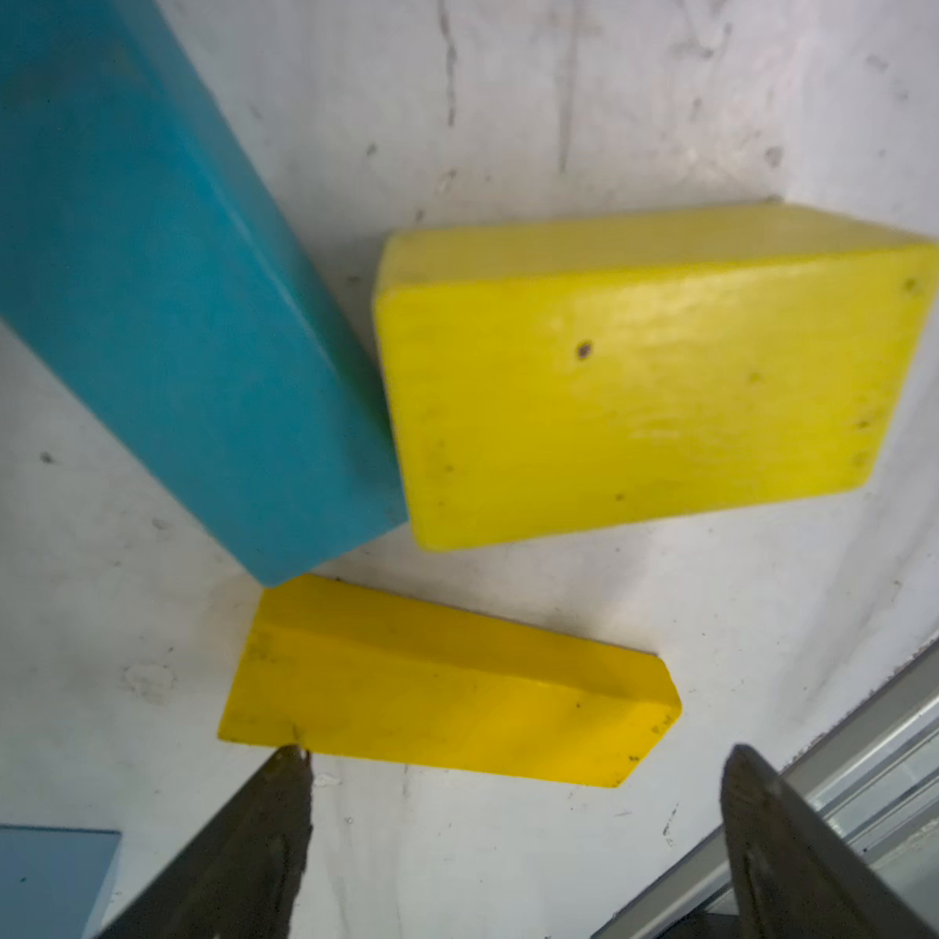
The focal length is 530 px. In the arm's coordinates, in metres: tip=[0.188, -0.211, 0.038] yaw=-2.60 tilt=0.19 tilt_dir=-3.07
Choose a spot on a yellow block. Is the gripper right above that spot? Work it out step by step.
Yellow block: pixel (661, 363)
Going straight down, the gripper lands at: (492, 715)
Gap right in the picture ≈ 0.016 m
Gap up in the picture ≈ 0.073 m
Picture right, in the arm's axes = (cos(yaw), sin(yaw)) = (cos(-2.60), sin(-2.60)) = (-0.857, -0.516)
Picture up, in the arm's axes = (-sin(yaw), cos(yaw)) = (0.516, -0.857)
Move = gap right * picture right + gap up * picture up = 0.016 * (-0.857, -0.516) + 0.073 * (0.516, -0.857) = (0.024, -0.071) m
Target = tip + move = (0.188, -0.211) + (0.024, -0.071) = (0.212, -0.282) m
Distance to move = sqrt(0.024^2 + (-0.071)^2) = 0.075 m
Lined up (within 0.02 m)? 0.075 >= 0.02, so no
